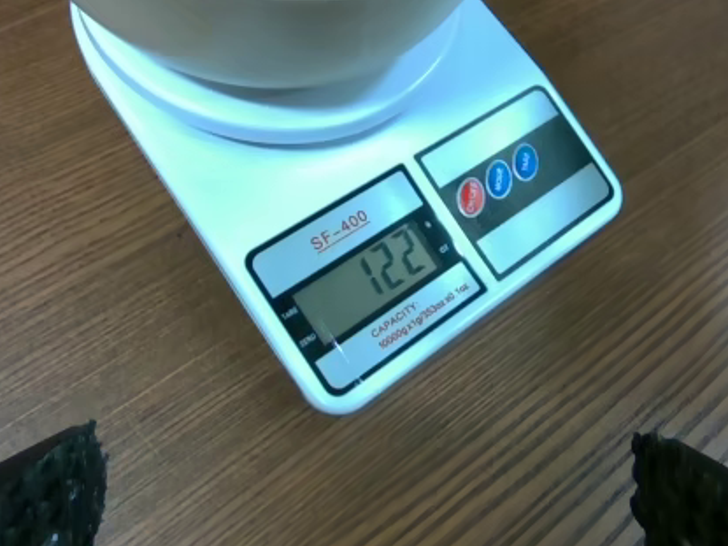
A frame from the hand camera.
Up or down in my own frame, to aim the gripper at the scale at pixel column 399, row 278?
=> down
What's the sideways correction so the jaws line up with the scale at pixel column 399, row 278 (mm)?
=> right by 6
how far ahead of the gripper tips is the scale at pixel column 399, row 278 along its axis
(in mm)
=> 106
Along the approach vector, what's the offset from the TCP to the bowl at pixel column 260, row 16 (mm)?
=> 70
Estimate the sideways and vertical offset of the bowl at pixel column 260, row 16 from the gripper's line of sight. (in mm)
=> left by 27, up by 65
